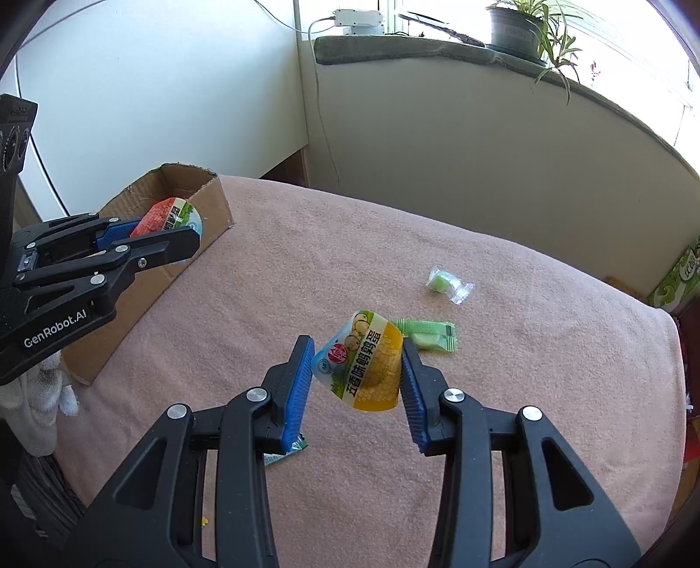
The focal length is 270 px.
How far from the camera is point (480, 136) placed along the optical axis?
0.475m

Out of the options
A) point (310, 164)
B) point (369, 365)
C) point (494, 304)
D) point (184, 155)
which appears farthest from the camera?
point (310, 164)

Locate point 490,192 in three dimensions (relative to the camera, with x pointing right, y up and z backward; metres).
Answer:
(0.325, 0.195, -0.550)

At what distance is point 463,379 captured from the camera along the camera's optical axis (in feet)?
0.533

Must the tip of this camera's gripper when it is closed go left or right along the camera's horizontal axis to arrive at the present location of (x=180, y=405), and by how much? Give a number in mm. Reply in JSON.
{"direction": "left", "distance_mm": 54}

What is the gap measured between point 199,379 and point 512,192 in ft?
2.162

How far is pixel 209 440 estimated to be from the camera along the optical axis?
60mm

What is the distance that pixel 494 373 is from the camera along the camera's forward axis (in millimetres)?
161

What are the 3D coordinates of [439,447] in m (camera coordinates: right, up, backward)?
(0.025, -0.049, -0.063)

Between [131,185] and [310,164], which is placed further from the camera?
[310,164]

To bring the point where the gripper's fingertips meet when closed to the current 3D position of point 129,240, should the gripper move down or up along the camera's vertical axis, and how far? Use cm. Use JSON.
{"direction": "up", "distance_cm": 5.4}

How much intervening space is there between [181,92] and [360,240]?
421 mm

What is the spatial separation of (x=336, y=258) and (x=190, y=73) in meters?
0.440

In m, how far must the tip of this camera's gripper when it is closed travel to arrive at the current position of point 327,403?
0.056

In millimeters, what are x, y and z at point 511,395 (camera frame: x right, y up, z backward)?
(110, -82, -149)

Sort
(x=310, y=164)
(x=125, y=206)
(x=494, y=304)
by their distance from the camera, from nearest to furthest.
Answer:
1. (x=494, y=304)
2. (x=125, y=206)
3. (x=310, y=164)

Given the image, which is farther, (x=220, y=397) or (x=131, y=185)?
(x=131, y=185)

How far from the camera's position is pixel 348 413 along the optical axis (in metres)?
0.154

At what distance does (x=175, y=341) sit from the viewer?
185mm

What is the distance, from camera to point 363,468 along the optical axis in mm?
130

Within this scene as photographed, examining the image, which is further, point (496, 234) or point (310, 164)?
point (310, 164)

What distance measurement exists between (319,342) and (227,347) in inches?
2.82

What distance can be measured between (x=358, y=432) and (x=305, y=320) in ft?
0.298

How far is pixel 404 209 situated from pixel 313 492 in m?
0.674

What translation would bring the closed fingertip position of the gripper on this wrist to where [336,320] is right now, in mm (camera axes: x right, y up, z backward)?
(-12, 3, -68)

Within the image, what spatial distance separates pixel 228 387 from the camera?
0.163 metres

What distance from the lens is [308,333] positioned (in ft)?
0.627
